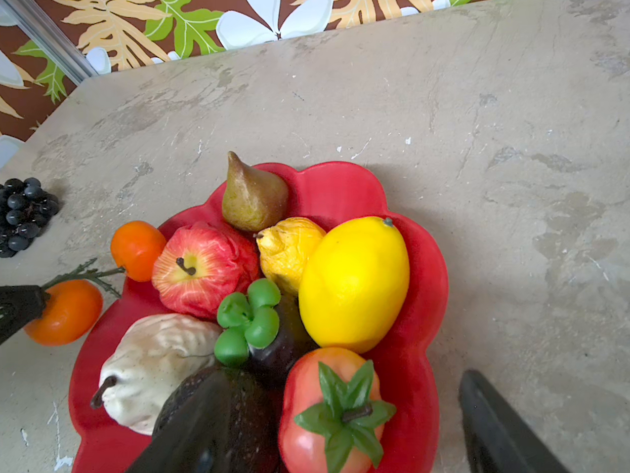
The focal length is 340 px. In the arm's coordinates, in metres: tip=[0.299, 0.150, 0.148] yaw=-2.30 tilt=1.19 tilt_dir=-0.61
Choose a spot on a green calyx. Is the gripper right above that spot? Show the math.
Green calyx: pixel (330, 415)
Where the gripper would land: (398, 440)
Error right in the picture ~ -0.026 m
Error up in the picture ~ 0.009 m
Picture right, in the arm's axes = (cos(yaw), sin(yaw)) = (cos(-2.30), sin(-2.30)) = (-0.666, -0.746)
Picture up, in the arm's axes = (-sin(yaw), cos(yaw)) = (0.746, -0.666)
Move = error right * picture right + error up * picture up = -0.026 * (-0.666, -0.746) + 0.009 * (0.746, -0.666) = (0.024, 0.013) m
Goal = tip + move = (0.299, 0.150) + (0.024, 0.013) = (0.323, 0.163) m
Distance to move = sqrt(0.024**2 + 0.013**2) = 0.027 m
Lined up (within 0.02 m)? 0.027 >= 0.02, so no
